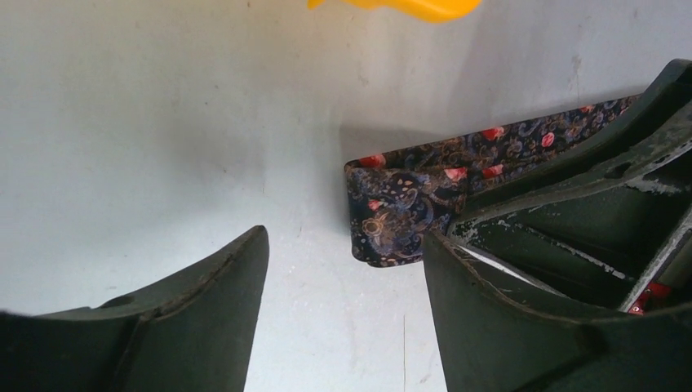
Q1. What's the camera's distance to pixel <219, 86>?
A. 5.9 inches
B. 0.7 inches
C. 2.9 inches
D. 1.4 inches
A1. A

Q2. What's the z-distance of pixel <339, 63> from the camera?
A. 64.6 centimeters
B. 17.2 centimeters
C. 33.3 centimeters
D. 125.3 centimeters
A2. B

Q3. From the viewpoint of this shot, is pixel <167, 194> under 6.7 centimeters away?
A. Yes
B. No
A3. B

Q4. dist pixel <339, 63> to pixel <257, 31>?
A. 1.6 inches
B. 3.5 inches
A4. A

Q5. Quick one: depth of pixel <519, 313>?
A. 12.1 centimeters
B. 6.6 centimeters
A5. B

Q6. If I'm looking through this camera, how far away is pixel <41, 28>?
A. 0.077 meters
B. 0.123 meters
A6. B

